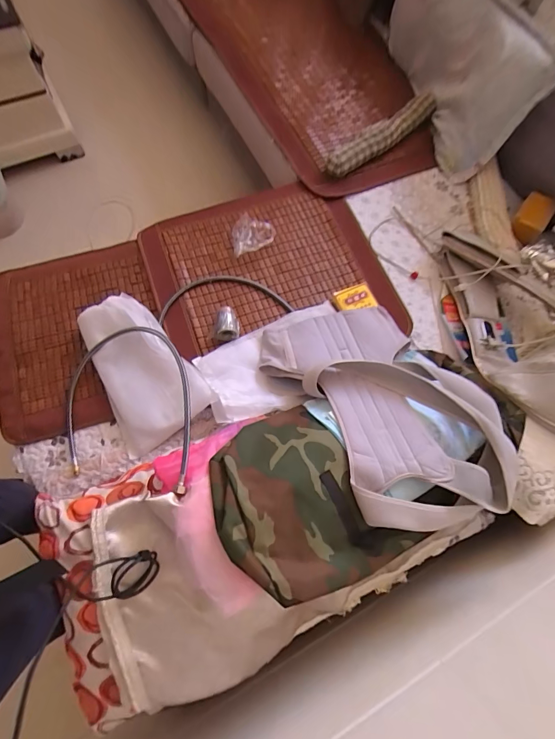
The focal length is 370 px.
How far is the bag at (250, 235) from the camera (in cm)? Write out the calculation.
Endpoints: (246, 212), (246, 253)
Real size: about 10.8 cm
Apparent size = 253 - 212 = 41 px
Depth = focal length * real size / apparent size = 370 * 10.8 / 41 = 97.5 cm
